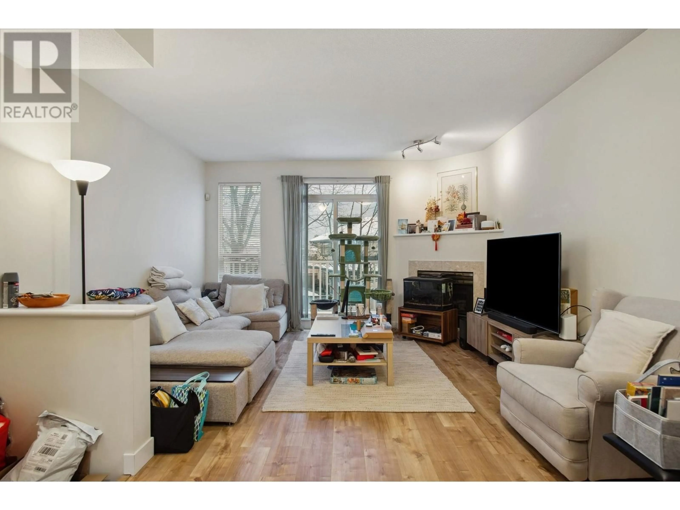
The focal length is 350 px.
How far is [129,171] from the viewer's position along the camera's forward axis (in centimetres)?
359

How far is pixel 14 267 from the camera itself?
218 centimetres

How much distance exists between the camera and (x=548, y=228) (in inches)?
136

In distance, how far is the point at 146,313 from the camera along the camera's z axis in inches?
79.4

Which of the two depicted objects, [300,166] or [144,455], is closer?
[144,455]

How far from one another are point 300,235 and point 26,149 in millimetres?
3660

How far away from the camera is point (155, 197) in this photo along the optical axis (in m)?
4.11

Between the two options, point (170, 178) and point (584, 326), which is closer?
point (584, 326)

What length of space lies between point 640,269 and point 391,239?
11.6ft

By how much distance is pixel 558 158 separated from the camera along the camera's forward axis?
10.6ft

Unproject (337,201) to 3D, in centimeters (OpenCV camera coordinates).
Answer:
(-5, -89, 577)

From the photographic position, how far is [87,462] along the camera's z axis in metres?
1.88

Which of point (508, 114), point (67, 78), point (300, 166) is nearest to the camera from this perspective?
point (67, 78)

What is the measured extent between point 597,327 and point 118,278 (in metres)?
4.05

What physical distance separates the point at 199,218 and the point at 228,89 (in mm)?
2806

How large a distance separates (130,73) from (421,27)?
8.59 feet

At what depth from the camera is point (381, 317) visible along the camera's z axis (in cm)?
352

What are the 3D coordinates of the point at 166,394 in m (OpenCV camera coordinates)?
(-1.12, 0.90, 2.24)

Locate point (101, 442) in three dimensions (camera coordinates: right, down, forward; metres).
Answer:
(-1.31, 1.03, 1.89)

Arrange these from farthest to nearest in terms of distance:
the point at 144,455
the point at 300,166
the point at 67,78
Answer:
1. the point at 300,166
2. the point at 67,78
3. the point at 144,455

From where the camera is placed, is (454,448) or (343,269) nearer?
(454,448)

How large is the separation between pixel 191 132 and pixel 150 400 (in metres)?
3.26

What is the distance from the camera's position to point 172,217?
4.55 m
